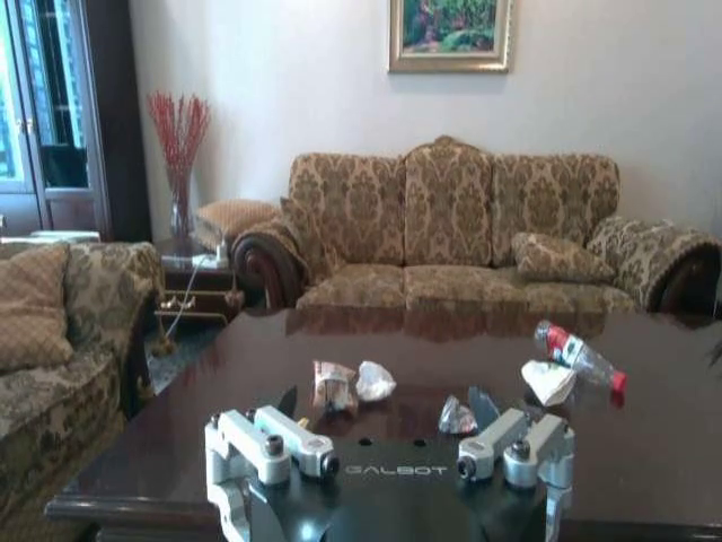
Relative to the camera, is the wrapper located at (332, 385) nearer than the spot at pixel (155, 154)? yes
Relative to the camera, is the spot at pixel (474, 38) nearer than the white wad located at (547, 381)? no
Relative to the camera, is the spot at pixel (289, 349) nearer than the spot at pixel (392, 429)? no
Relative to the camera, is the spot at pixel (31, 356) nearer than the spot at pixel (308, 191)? yes
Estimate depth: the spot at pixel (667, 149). 239.1 cm
